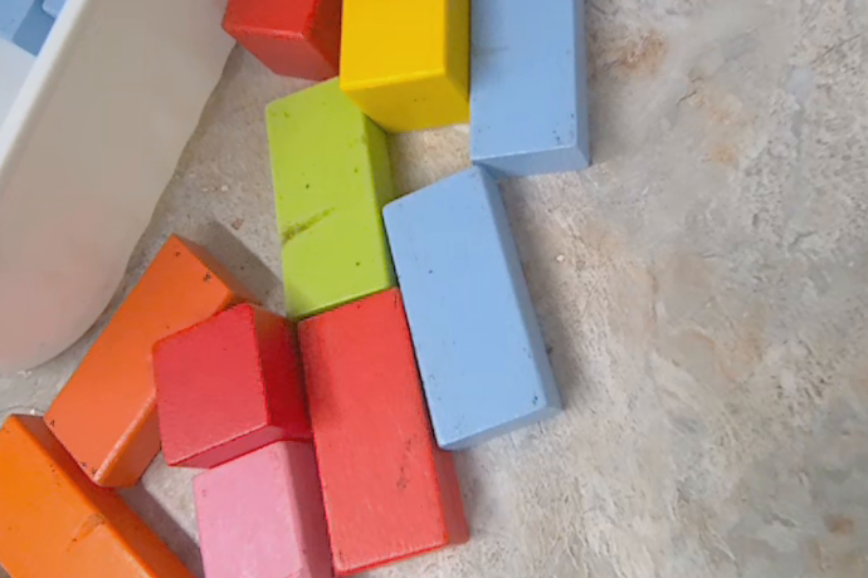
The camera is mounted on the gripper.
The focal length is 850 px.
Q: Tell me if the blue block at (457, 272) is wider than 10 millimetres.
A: yes
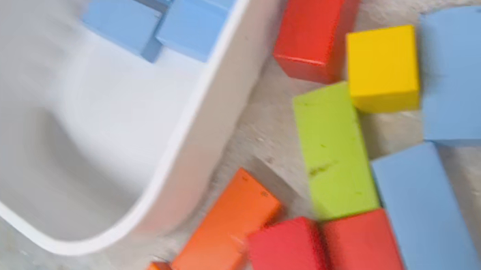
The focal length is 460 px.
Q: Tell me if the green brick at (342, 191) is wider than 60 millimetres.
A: no
